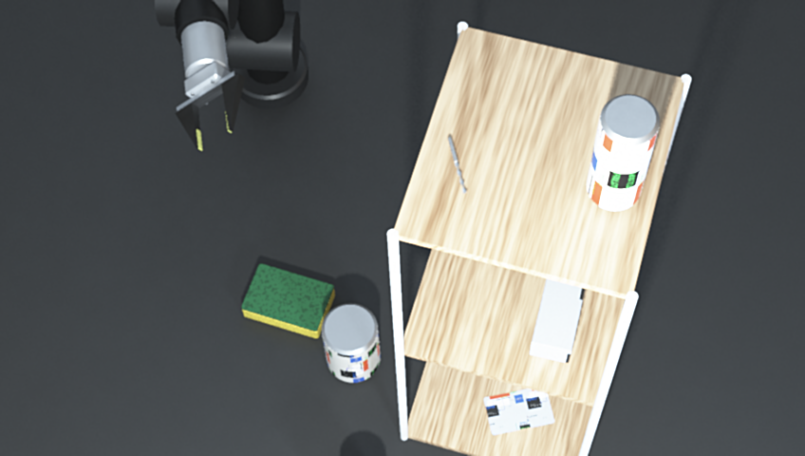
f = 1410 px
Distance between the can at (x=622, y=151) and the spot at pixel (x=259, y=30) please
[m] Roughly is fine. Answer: 0.9 m
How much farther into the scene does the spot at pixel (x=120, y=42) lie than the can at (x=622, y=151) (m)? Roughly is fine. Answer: 0.9 m
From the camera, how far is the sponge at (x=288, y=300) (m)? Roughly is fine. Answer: 2.0 m
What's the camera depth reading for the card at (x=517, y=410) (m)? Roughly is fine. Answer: 1.9 m
